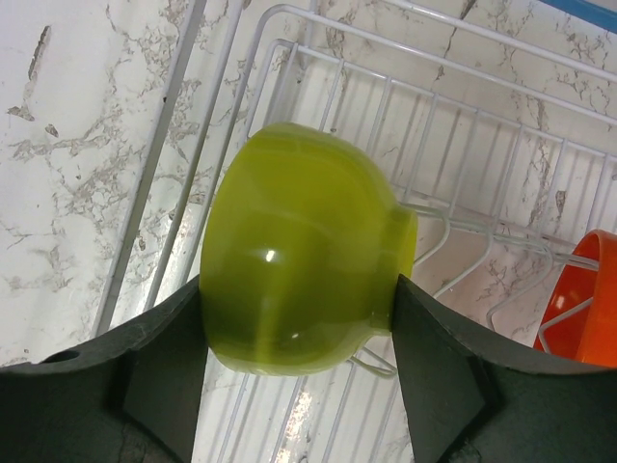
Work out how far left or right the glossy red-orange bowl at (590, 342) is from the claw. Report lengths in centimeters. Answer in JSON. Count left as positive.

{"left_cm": -10.6}

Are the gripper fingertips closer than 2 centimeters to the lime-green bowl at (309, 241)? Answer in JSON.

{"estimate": false}

